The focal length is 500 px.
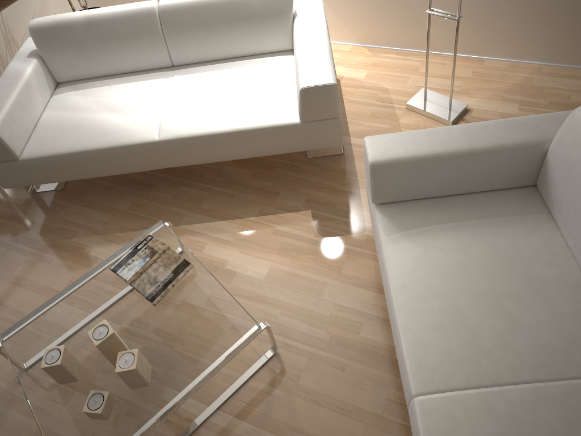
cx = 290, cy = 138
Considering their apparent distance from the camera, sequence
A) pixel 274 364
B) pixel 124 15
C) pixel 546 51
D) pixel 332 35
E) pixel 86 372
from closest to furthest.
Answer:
pixel 86 372 < pixel 274 364 < pixel 124 15 < pixel 546 51 < pixel 332 35

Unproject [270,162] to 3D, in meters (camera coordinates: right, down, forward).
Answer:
(-0.11, 0.13, 2.70)

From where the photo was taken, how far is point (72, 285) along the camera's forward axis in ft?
6.53

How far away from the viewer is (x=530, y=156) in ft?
5.82

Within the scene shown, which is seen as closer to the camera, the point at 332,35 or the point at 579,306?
the point at 579,306

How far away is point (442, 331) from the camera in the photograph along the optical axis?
150 cm

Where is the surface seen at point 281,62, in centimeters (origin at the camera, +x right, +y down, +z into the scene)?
(-5, -41, 269)

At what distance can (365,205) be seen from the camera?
7.84 ft

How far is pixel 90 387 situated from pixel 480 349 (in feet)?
4.16

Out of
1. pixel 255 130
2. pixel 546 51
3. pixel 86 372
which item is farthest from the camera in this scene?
pixel 546 51

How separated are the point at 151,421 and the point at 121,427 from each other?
0.32ft

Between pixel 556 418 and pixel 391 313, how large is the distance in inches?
20.3

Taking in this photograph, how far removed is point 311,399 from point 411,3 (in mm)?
2273

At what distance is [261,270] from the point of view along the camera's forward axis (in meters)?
2.21

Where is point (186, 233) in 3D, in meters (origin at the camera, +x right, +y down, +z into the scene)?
(-0.51, 0.46, 2.43)

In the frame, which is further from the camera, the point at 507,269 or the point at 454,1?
the point at 454,1

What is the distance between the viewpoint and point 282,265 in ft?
7.26

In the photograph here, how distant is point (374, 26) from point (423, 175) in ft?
5.55

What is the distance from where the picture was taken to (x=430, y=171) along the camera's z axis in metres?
1.80

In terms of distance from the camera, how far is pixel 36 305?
2243 mm

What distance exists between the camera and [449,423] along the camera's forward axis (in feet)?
4.33

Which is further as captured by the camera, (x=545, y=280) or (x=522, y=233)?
(x=522, y=233)

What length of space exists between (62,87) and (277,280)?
1.68m
